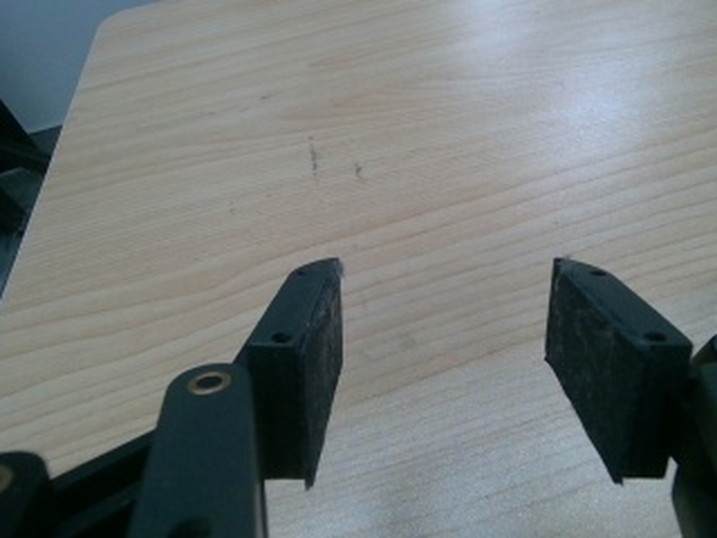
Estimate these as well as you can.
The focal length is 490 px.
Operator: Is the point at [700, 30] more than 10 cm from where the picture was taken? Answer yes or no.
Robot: yes
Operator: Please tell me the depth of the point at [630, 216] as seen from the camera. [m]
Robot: 0.191
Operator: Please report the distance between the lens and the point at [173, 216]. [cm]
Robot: 24.3
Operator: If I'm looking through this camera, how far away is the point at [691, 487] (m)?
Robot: 0.063
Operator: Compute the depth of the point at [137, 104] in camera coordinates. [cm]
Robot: 32.2
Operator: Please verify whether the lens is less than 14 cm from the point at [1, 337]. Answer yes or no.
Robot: no
